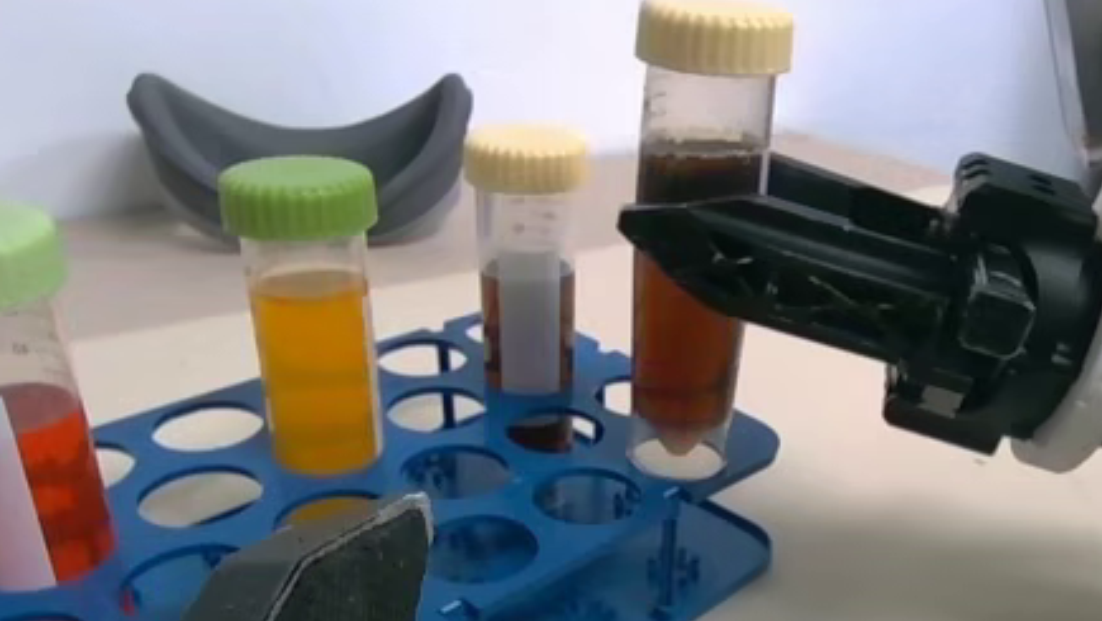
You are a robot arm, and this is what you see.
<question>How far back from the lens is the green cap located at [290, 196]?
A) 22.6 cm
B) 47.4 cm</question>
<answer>A)</answer>
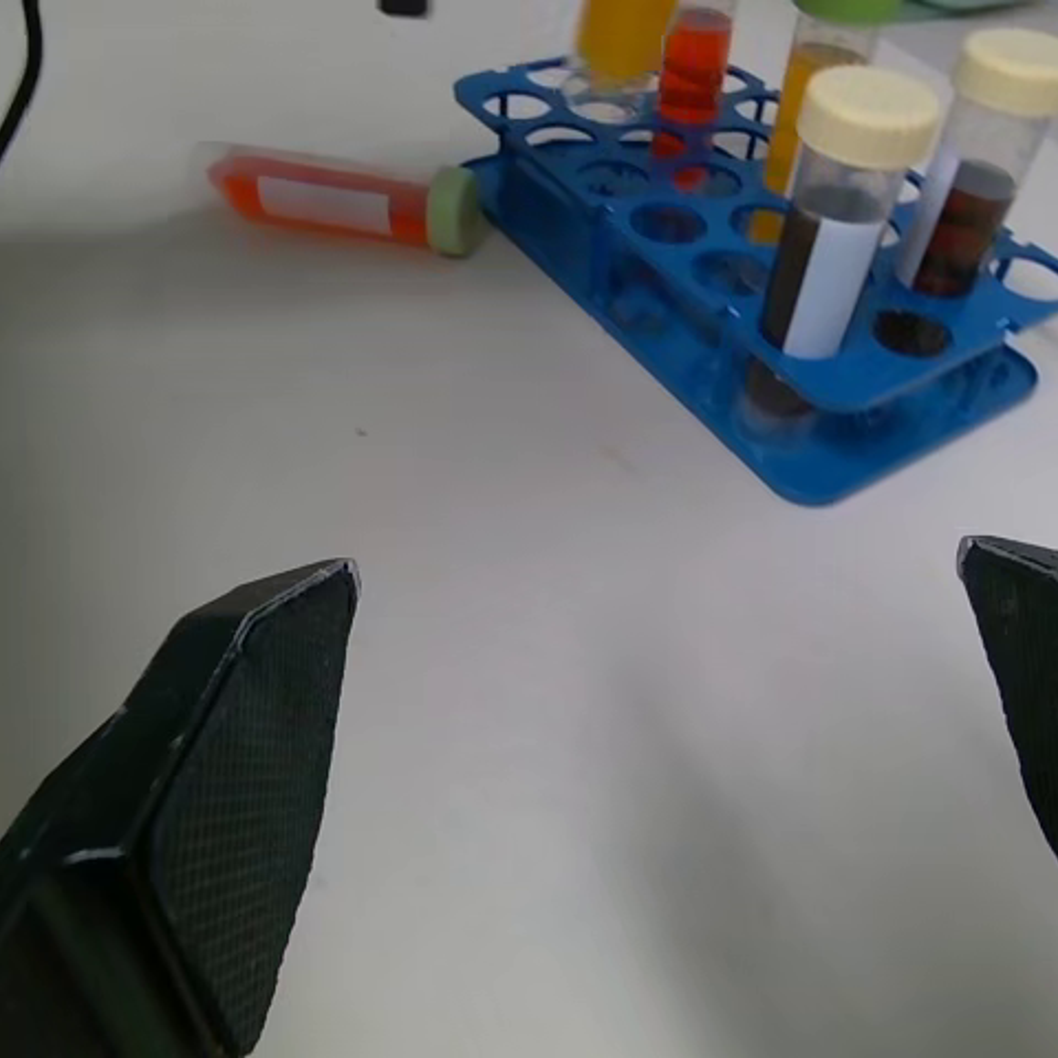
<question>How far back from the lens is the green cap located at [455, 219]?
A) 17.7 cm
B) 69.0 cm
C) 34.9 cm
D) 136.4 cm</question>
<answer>C)</answer>
